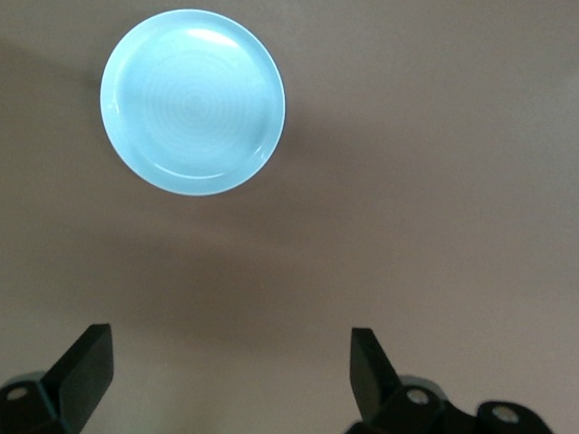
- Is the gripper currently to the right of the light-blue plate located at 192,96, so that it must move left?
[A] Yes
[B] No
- A
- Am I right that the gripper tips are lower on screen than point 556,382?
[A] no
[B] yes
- A
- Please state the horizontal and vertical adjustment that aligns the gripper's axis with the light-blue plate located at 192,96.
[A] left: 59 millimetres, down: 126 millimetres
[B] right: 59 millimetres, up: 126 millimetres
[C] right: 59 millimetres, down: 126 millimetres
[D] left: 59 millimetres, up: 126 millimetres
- D
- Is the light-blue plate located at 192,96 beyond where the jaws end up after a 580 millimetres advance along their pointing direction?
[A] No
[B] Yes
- A
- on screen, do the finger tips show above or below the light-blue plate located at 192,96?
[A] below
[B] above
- A
